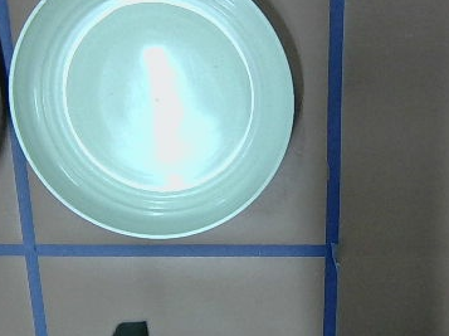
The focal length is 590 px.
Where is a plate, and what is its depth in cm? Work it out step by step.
Location: (154, 100)
Endpoints: (9, 96), (293, 96)
Apparent size = 293 - 9 = 284 px
Actual size ≈ 19.6 cm
Depth = focal length * actual size / apparent size = 590 * 19.6 / 284 = 40.7 cm
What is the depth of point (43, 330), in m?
0.48
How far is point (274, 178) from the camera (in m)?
0.44
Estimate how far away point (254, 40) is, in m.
0.40
